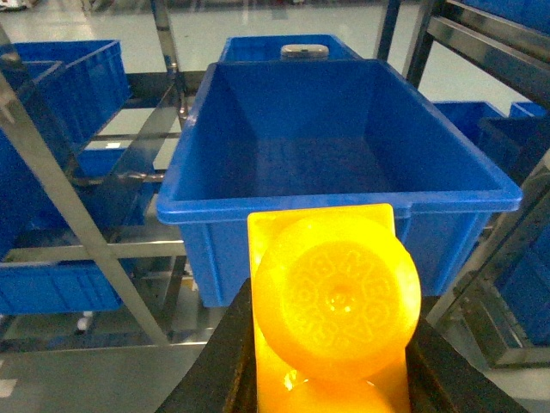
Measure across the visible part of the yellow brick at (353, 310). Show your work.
Physical span ≈ 3.2 cm
Edge pixels: (253, 315), (420, 307)
Apparent span = sqrt((420 - 253)^2 + (315 - 307)^2) = 167 px
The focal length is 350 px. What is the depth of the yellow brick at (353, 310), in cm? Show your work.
Depth = focal length * physical span / apparent span = 350 * 3.2 / 167 = 6.7 cm
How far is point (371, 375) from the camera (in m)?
0.067
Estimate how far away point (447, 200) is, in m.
0.326
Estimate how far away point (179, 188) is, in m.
0.353
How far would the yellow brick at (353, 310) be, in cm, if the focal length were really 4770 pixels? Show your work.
Depth = focal length * physical span / apparent span = 4770 * 3.2 / 167 = 91.4 cm
